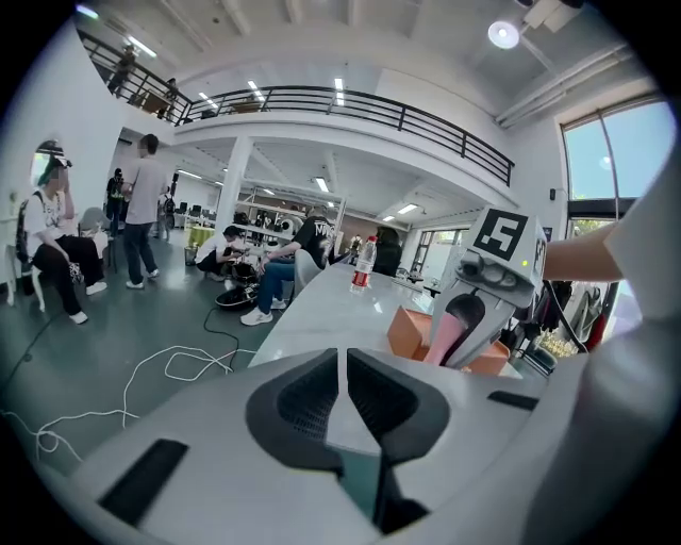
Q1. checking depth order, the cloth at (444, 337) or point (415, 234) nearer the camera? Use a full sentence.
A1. For the cloth at (444, 337) versus point (415, 234), closer to the camera is the cloth at (444, 337).

